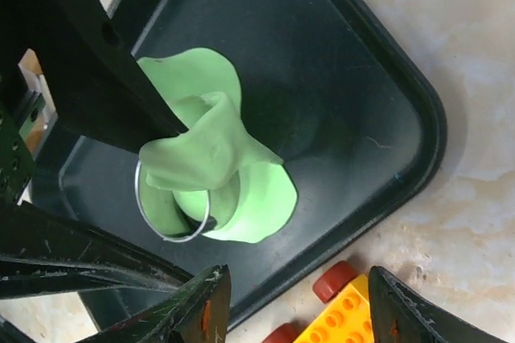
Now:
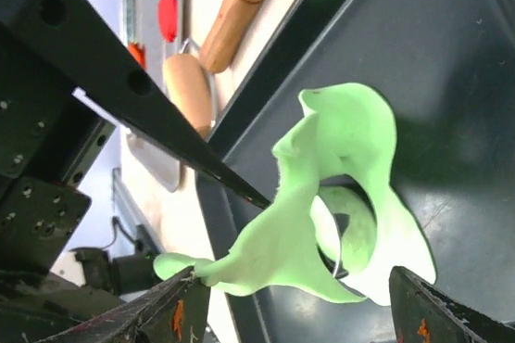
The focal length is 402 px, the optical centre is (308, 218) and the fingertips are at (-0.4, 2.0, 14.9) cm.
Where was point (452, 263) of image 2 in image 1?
[310, 178]
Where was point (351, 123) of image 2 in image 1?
[197, 85]
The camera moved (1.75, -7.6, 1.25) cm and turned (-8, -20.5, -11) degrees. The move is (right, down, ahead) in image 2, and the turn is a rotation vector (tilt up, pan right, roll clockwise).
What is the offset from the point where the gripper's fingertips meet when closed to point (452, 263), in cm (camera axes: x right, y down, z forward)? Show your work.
Same point in image 1: (310, 178)
Lens distortion: small
With the camera's turn undone = (310, 178) rotated by (8, 20.5, 11) degrees = (476, 131)
Disparity in y = 131 - 263 = -132 px
Pixels from centre = 131 - 218 = -87 px
Depth = (focal length · move down - pixels from centre · move ahead) / disparity = (402 · (-7.6) - (-87) · 1.25) / (-132) = (-3055.2 - (-108.75)) / (-132) = -2946.45 / (-132) = 22.3 cm
Right of the camera = (x - centre x) · depth / focal length = (452 - 308) · 22.3 / 402 = 8.0 cm
Down from the camera = (y - centre y) · depth / focal length = (263 - 218) · 22.3 / 402 = 2.5 cm
From the fingertips = (right, down, depth) - fingertips = (8.0, 2.5, 22.3) - (-0.4, 2.0, 14.9) = (8.4, 0.5, 7.4) cm
Is that point where the fingertips would close? no
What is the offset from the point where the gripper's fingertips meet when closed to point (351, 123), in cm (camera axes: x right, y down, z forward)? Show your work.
Same point in image 1: (197, 85)
Lens distortion: small
With the camera's turn undone = (197, 85) rotated by (8, 20.5, 11) degrees = (375, 17)
Disparity in y = 17 - 123 = -106 px
Pixels from centre = 17 - 218 = -201 px
Depth = (focal length · move down - pixels from centre · move ahead) / disparity = (402 · (-7.6) - (-201) · 1.25) / (-106) = (-3055.2 - (-251.25)) / (-106) = -2803.95 / (-106) = 26.5 cm
Right of the camera = (x - centre x) · depth / focal length = (351 - 308) · 26.5 / 402 = 2.8 cm
Down from the camera = (y - centre y) · depth / focal length = (123 - 218) · 26.5 / 402 = -6.3 cm
From the fingertips = (right, down, depth) - fingertips = (2.8, -6.3, 26.5) - (-0.4, 2.0, 14.9) = (3.2, -8.3, 11.6) cm
Is that point where the fingertips would close? no
